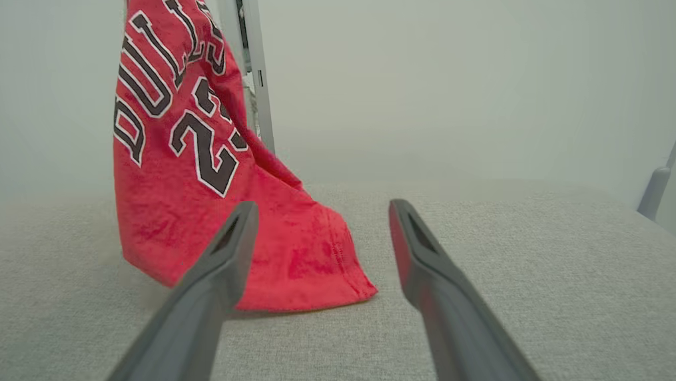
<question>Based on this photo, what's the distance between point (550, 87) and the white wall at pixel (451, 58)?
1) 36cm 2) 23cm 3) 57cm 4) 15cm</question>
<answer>2)</answer>
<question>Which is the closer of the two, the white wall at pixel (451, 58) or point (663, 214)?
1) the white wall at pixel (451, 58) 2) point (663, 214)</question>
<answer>1)</answer>
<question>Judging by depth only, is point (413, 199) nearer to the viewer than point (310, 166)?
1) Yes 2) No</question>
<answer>1)</answer>
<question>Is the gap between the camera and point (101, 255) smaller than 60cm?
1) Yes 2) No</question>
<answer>1)</answer>
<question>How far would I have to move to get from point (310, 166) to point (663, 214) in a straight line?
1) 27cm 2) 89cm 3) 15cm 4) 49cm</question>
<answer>2)</answer>
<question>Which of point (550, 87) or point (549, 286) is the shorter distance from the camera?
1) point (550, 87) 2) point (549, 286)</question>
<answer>2)</answer>
